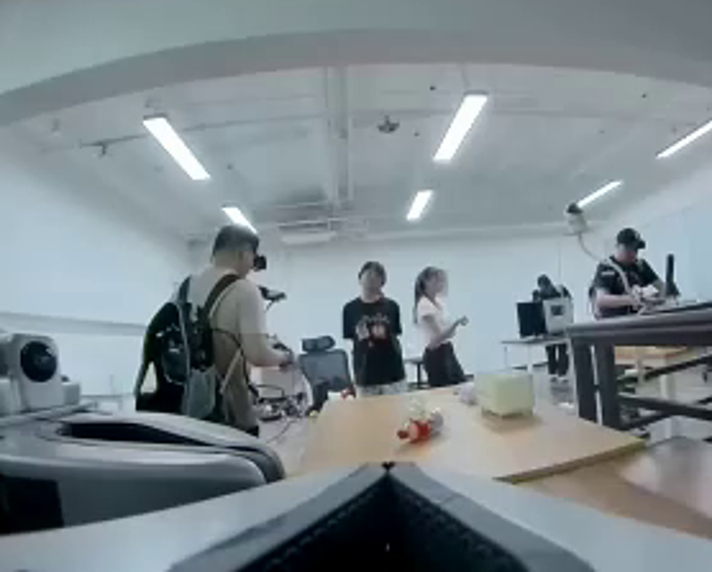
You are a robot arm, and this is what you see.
**From where this photo was taken, how far away is point x=60, y=132?**
The camera is 10 feet from point x=60, y=132.

**Point x=534, y=42 is how far from the camera?**
Its depth is about 4 feet.

**From the camera, how far is point x=70, y=88?**
Roughly 4 feet.

**How far is point x=55, y=155 away from point x=175, y=486?**
About 15 feet apart.

**From where this photo was taken, how far away is point x=157, y=80?**
Estimated at 5 feet.

**How much more depth does point x=55, y=155 have than point x=175, y=486?**
Looks like 10 feet.

**So how far away from us is point x=446, y=11 in this picture?**
4 feet.

**How far from point x=534, y=42 is point x=157, y=80?**
Roughly 5 feet in a straight line.

